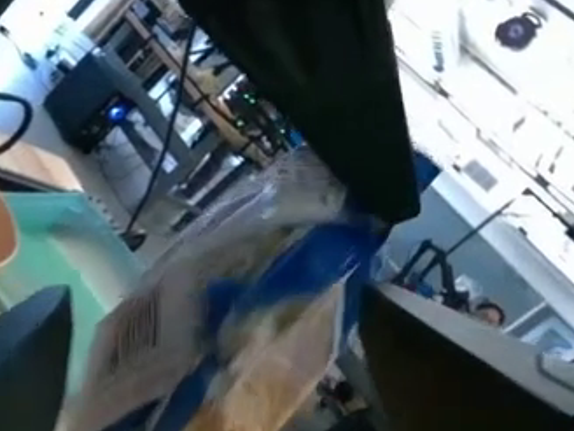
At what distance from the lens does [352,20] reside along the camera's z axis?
0.144 m

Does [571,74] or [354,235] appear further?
[571,74]

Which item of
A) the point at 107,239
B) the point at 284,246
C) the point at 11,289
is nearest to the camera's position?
the point at 284,246

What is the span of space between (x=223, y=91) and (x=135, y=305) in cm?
373.0

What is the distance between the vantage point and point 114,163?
12.471 feet

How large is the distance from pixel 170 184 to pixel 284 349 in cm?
364.8

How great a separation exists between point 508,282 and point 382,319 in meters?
4.472

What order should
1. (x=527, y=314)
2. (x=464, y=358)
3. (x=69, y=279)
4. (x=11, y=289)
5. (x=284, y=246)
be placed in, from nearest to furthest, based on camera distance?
1. (x=464, y=358)
2. (x=284, y=246)
3. (x=11, y=289)
4. (x=69, y=279)
5. (x=527, y=314)

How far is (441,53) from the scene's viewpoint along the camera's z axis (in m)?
4.515

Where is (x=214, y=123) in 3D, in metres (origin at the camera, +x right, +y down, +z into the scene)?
(-0.461, -0.575, 3.548)

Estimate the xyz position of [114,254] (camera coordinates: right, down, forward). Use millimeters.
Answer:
(-211, 48, 676)

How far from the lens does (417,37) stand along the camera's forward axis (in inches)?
178.90

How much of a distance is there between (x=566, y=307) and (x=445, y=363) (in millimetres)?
4575

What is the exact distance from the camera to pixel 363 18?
0.468ft

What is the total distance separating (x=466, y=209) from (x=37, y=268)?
4.116 m

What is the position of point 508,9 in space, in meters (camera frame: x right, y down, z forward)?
(1.521, -1.447, 4.353)

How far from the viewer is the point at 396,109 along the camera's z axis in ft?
0.488

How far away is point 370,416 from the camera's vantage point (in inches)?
109.90

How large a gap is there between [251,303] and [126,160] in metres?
3.833

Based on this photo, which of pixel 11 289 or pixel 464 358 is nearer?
pixel 464 358

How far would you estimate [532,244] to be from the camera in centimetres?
432.7

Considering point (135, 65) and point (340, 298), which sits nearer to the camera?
point (340, 298)

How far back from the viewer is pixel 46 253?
2.021ft
